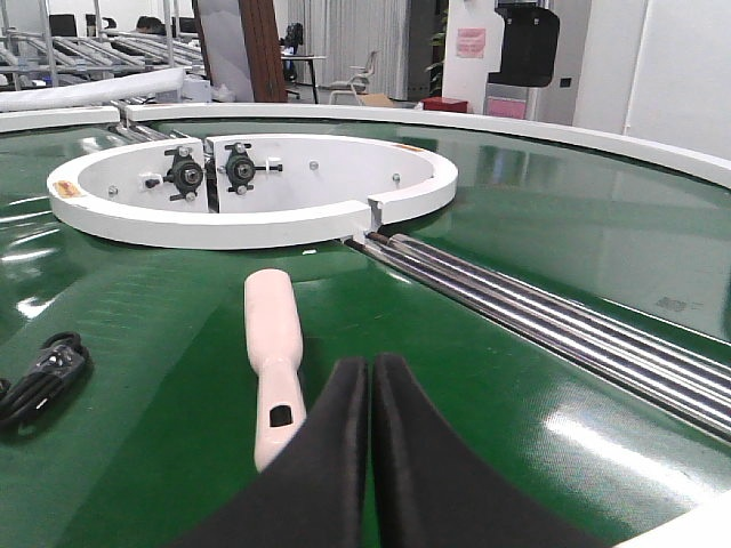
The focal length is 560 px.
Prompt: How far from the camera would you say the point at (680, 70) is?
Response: 123.0in

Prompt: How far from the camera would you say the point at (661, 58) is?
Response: 125.1in

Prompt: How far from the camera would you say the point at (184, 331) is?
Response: 19.6in

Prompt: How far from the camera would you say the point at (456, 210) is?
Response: 34.4in

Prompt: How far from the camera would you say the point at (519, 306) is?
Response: 22.2in

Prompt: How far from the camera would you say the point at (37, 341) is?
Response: 18.8in

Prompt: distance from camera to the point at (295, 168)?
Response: 47.3in

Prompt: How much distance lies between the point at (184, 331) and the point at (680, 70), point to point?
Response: 133.8in

